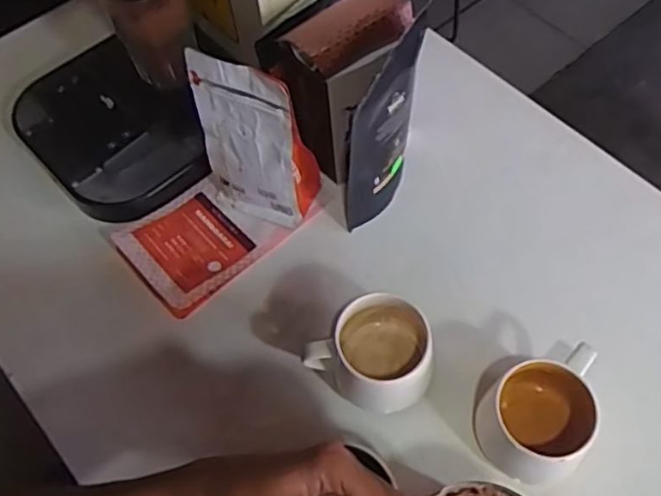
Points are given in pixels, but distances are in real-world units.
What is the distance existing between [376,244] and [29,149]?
37.4 cm

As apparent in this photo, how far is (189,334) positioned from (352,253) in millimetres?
174

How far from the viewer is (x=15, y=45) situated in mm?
779

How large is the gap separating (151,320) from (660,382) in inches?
18.57

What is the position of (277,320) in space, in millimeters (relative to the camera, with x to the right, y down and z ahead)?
(-49, 67, 597)

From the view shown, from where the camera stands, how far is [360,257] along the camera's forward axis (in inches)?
25.17

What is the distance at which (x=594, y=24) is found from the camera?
1.906 metres

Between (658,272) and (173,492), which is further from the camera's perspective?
(658,272)

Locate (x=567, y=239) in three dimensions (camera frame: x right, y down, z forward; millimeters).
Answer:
(237, -8, 632)

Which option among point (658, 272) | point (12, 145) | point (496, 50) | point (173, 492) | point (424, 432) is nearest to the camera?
point (173, 492)

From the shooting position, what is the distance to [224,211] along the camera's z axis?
66.9 centimetres

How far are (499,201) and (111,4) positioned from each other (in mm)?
410

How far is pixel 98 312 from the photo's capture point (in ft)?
2.029

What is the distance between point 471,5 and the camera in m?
1.907

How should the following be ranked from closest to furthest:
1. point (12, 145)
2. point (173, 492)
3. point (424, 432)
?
point (173, 492) < point (424, 432) < point (12, 145)

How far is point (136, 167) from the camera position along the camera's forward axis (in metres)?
0.666

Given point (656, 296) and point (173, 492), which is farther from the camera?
point (656, 296)

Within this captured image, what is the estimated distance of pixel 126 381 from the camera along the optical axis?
1.902ft

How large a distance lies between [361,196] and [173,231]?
19.1 cm

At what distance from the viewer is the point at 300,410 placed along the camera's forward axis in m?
0.560

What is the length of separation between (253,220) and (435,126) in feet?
0.737

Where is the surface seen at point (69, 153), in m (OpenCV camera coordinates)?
(-0.266, -0.097, 0.669)

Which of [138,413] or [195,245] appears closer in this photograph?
[138,413]
